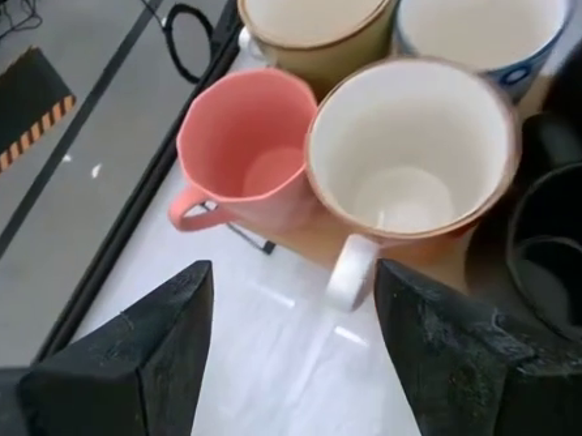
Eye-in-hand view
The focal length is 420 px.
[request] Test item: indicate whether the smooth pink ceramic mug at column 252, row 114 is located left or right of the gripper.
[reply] left
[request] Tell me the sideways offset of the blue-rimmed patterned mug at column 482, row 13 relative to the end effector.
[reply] 10.5 centimetres right
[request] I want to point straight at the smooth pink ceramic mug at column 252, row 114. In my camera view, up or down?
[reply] up
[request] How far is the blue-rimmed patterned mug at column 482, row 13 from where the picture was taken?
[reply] 22.1 centimetres
